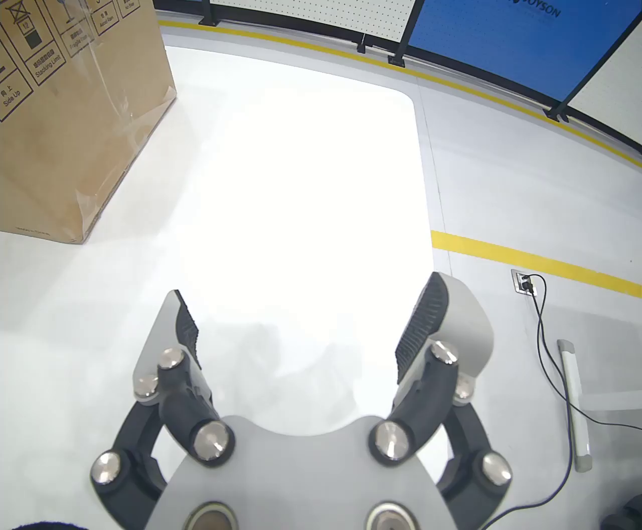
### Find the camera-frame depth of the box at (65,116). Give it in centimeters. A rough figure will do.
Depth: 16 cm.

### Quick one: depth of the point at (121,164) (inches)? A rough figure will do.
About 9 in from the camera.

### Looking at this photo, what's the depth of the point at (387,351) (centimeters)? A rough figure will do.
Close to 21 cm.

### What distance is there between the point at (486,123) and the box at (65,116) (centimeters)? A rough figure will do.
About 225 cm.

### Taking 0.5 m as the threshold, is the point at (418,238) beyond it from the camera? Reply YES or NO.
NO

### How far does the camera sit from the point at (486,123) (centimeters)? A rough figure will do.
The depth is 165 cm.

